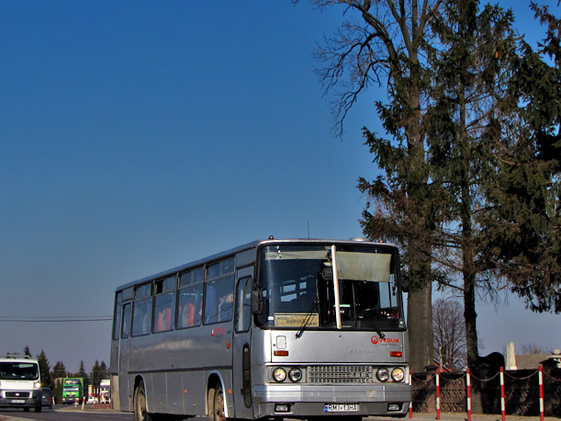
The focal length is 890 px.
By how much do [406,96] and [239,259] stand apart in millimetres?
15211

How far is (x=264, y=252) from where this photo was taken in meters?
14.4

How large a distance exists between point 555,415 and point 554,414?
5.1 inches

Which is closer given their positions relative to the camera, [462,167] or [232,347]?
[232,347]

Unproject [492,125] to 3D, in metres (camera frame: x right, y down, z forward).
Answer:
(6.27, -2.51, 26.41)

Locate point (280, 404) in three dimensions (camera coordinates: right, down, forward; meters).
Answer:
(0.00, 2.97, 13.54)

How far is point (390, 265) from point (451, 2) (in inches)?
651

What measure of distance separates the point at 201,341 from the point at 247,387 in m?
2.62

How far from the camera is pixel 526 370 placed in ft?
88.3

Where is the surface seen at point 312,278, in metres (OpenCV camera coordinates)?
(0.51, 1.09, 14.14)

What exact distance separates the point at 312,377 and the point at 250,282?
190 centimetres

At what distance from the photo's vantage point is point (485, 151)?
84.0 ft

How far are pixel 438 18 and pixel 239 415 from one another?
61.4 ft

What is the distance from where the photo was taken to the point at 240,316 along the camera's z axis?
1473 cm

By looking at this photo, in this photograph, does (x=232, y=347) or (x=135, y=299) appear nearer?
(x=232, y=347)

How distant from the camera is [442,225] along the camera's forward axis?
26.6 meters

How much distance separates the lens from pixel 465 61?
1082 inches

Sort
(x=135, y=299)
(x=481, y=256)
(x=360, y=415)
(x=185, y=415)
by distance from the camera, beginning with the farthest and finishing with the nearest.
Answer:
(x=481, y=256) → (x=135, y=299) → (x=185, y=415) → (x=360, y=415)

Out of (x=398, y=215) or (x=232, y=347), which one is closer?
(x=232, y=347)

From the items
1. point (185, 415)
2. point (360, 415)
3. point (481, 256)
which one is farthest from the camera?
point (481, 256)

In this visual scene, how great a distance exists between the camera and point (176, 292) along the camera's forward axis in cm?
1818

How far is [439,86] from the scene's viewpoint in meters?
28.2

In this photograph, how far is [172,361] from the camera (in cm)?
1790
